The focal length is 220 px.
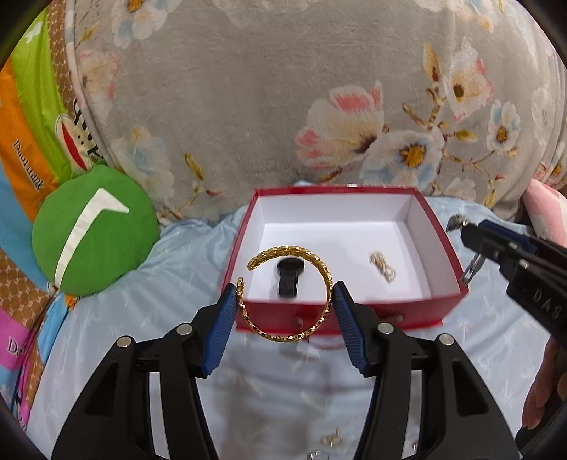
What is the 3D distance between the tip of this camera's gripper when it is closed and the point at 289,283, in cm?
19.8

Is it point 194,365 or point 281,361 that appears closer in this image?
point 194,365

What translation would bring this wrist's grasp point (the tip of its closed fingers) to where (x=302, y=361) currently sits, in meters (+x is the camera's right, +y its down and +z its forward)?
(0.026, 0.141, 0.120)

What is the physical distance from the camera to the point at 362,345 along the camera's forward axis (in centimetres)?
6.5

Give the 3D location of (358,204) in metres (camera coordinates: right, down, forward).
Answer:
(0.150, -0.050, 0.415)

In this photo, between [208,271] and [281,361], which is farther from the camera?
[208,271]

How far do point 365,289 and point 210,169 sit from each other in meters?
0.377

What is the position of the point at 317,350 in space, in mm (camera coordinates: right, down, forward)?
(46, 165, 263)

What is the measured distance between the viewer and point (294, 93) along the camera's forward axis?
32.5 cm

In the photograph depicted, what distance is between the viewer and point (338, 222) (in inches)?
17.76

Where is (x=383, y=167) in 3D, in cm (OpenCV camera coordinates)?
(22.3, -13.9, 43.6)

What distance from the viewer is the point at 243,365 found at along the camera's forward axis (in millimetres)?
250

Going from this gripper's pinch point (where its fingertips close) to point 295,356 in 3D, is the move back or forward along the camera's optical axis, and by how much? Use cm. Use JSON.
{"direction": "forward", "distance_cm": 12.7}

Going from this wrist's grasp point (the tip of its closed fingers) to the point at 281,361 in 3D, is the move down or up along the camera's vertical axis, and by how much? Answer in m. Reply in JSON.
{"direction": "down", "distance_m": 0.142}

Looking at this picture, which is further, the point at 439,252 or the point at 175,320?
the point at 175,320

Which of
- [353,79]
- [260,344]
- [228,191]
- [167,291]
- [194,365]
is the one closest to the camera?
[194,365]

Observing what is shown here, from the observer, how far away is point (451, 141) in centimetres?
36.2

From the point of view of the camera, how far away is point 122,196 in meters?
0.417

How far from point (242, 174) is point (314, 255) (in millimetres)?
357

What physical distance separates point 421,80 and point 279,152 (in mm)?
329

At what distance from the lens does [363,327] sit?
0.237ft

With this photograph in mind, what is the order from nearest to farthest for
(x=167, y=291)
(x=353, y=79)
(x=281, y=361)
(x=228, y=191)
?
(x=281, y=361), (x=353, y=79), (x=167, y=291), (x=228, y=191)

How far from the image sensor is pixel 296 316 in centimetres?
24.5

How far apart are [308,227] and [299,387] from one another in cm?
31.2

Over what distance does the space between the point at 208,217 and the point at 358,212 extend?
356 millimetres

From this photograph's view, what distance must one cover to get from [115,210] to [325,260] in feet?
1.560

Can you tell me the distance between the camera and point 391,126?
1.190 feet
